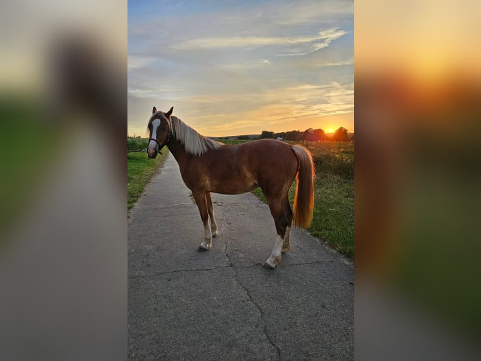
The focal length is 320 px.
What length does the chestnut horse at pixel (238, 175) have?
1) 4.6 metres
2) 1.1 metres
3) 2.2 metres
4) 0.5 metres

3

